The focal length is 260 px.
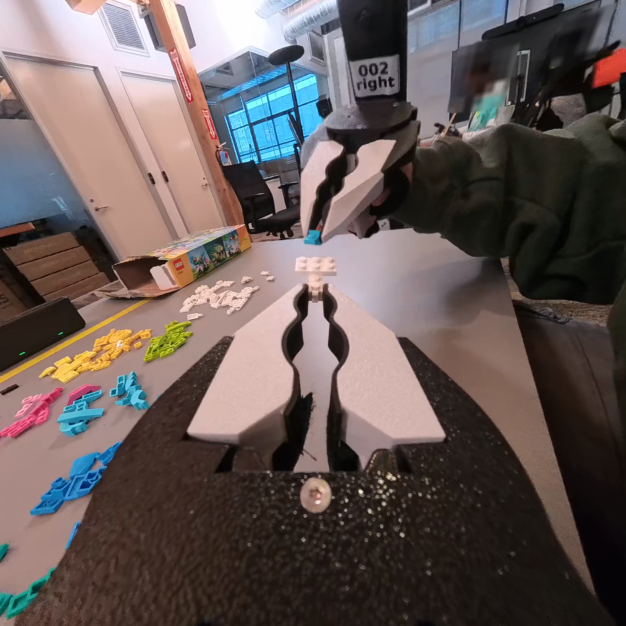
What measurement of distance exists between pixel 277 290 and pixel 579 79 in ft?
11.69

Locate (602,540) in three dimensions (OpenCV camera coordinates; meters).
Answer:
(0.203, 0.160, 0.184)

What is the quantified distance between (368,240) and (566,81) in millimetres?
3283

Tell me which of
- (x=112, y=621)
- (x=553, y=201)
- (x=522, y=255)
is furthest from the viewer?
(x=522, y=255)

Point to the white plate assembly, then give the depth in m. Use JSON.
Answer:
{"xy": [315, 267], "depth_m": 0.151}

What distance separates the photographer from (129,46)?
3522 mm

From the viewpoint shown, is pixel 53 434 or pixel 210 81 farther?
pixel 210 81

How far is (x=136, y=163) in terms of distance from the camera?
3.76 m

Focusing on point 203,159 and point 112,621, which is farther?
point 203,159

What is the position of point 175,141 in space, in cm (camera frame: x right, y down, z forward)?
(-222.3, -278.2, 424.8)

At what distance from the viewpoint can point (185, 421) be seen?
6.7 centimetres

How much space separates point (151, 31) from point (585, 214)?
582.6cm

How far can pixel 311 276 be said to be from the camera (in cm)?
14.9

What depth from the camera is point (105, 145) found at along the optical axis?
11.188ft

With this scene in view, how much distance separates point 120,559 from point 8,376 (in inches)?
19.65

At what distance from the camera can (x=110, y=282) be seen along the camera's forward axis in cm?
356.0

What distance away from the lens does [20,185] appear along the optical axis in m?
2.77

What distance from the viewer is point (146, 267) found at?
62.6cm
